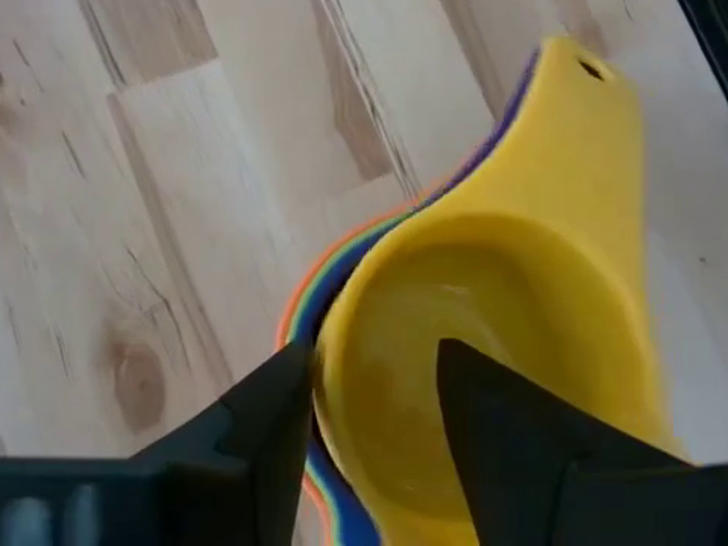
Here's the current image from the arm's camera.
**Measure the yellow cup @ (x=501, y=288) to the surface at (x=305, y=129), straight line. (in cm)**
The distance separating the yellow cup @ (x=501, y=288) and the surface at (x=305, y=129) is roughly 10.0 centimetres.

**What distance separates the yellow cup @ (x=501, y=288) from the camera (cm)?**
The distance from the camera to the yellow cup @ (x=501, y=288) is 11.8 centimetres.

**Next, the distance between the surface at (x=205, y=246) and the surface at (x=437, y=332). (in cm)**
The real-world distance between the surface at (x=205, y=246) and the surface at (x=437, y=332) is approximately 9.3 centimetres.

**Which object has the greater depth, the surface at (x=437, y=332) or the surface at (x=725, y=382)?**
Of the surface at (x=437, y=332) and the surface at (x=725, y=382), the one farther from the camera is the surface at (x=725, y=382).

**How far is it from the surface at (x=367, y=222) over to the surface at (x=725, y=382) (cm)?**
As the crow flies, the surface at (x=367, y=222) to the surface at (x=725, y=382) is 14.6 centimetres.

